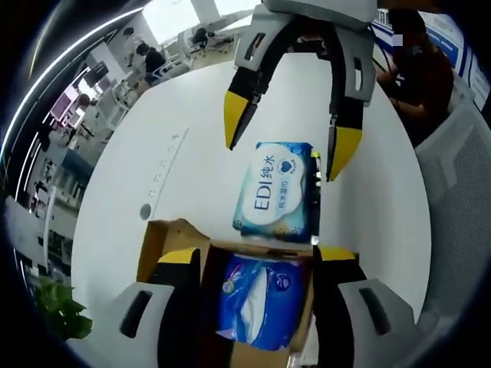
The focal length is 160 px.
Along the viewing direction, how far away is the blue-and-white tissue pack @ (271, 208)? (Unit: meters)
About 0.188 meters
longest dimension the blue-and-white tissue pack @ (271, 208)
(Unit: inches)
About 5.0 inches
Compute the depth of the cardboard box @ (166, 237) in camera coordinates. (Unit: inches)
About 9.9 inches
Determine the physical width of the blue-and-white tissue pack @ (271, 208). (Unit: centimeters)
About 8.7 centimeters
